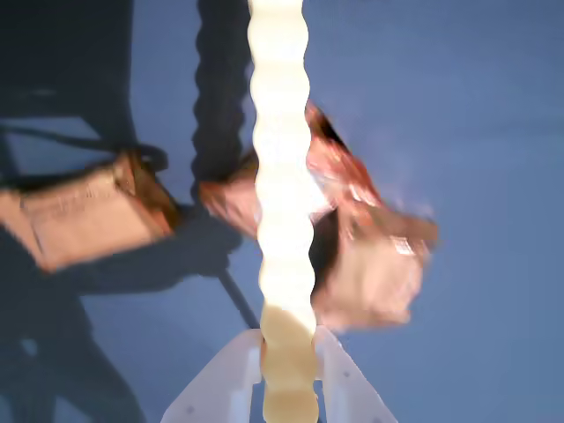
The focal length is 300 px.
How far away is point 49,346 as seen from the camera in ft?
0.493

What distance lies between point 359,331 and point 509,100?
115mm

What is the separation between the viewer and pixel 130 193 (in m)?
0.102

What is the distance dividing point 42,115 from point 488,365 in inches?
9.49

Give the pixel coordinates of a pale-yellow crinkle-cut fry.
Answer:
[282,176]

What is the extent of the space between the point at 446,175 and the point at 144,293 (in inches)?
5.36

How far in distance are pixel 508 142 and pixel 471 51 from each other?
0.125ft

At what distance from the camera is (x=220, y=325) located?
150mm

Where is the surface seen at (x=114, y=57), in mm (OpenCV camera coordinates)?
(-46, -56, 99)

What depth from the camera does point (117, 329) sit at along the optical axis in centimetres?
14.7

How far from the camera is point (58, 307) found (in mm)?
141

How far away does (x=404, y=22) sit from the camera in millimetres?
97

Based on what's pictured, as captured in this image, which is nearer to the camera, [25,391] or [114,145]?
[114,145]

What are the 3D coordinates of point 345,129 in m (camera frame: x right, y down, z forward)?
(0.032, -0.037, 0.111)

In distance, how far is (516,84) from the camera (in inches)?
4.18

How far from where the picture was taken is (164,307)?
0.471 ft

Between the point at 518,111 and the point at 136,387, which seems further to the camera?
the point at 136,387
